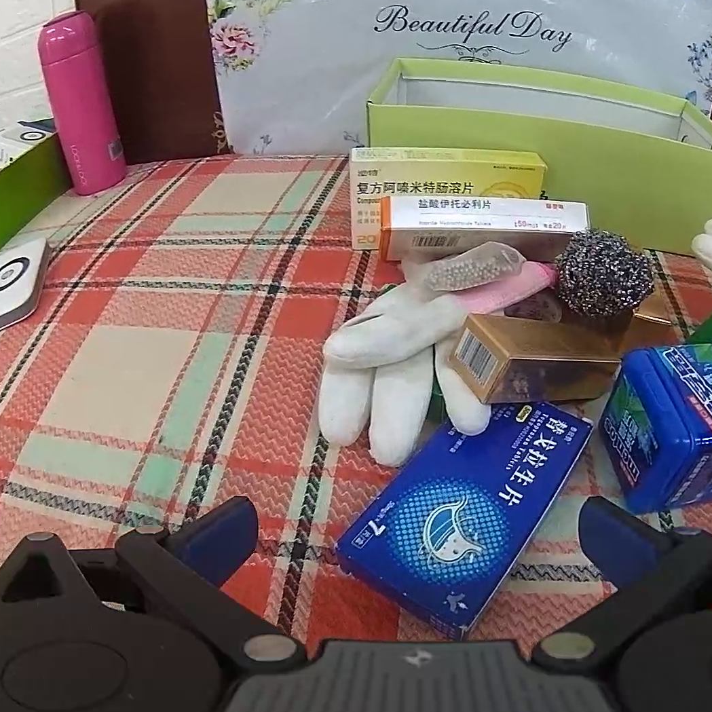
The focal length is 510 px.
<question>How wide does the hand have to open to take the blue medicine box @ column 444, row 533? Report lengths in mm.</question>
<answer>56 mm or so.</answer>
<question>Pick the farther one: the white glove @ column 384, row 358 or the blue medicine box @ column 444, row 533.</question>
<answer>The white glove is farther.</answer>
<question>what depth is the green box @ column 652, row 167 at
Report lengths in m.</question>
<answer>Depth: 0.293 m.</answer>
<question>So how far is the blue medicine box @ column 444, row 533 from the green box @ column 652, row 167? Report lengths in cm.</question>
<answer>27.3 cm or so.</answer>
